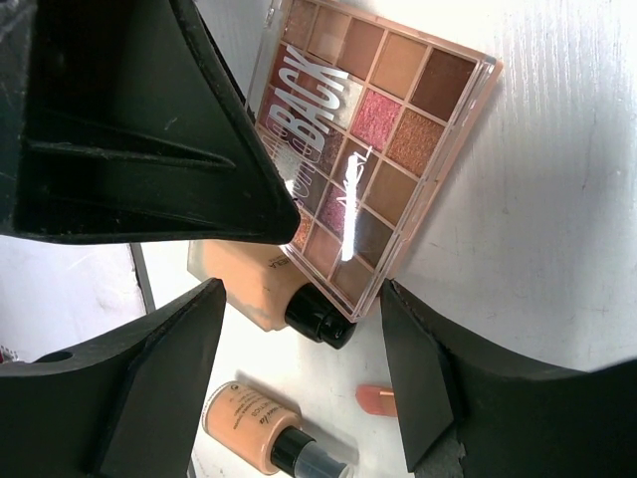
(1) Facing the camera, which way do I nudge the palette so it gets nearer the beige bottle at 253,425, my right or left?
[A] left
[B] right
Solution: [B]
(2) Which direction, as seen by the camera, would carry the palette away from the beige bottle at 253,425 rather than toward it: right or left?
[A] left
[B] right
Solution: [B]
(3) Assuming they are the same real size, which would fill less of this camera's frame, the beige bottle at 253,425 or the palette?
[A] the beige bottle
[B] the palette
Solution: [A]
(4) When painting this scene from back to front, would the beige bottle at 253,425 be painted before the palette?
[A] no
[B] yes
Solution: [B]
